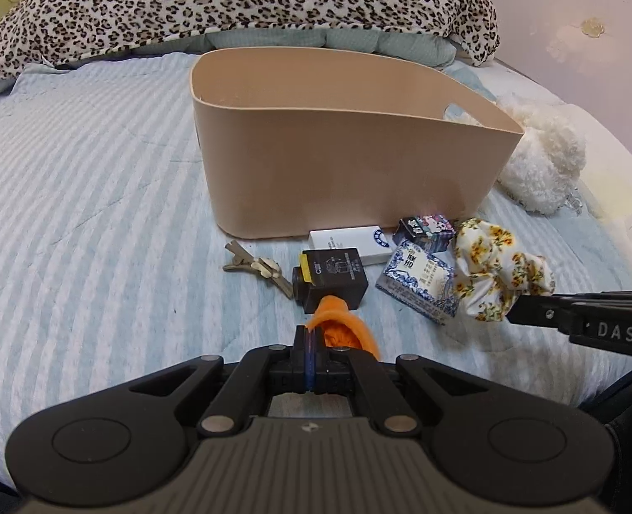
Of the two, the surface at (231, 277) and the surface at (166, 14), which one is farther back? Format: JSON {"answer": "surface at (166, 14)"}
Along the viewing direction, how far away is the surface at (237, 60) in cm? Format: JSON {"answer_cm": 28.3}
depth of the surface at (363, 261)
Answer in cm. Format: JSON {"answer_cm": 23.8}
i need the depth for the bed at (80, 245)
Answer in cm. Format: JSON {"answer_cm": 20.7}
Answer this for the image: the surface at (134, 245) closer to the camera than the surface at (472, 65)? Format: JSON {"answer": true}
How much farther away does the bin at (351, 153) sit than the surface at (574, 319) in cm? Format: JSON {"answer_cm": 7.1}
